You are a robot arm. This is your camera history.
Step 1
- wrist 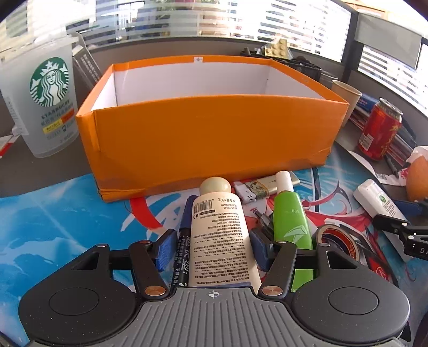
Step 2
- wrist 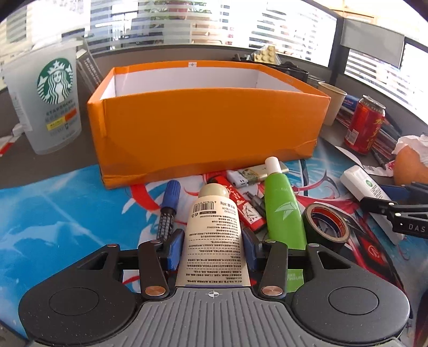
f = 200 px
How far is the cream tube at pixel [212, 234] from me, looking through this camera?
12.2 centimeters.
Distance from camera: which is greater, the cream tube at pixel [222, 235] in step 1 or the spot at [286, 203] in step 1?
The spot at [286, 203] in step 1.
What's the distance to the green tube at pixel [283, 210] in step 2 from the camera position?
17.0 centimeters, roughly.
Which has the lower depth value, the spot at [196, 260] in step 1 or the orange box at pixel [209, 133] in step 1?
The spot at [196, 260] in step 1 is closer.
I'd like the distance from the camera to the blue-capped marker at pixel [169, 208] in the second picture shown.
Estimated at 17.7 centimeters.
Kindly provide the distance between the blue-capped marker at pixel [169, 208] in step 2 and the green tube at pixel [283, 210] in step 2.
They're about 10.3 centimeters apart.
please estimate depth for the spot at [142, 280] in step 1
Around 6.3 centimeters.
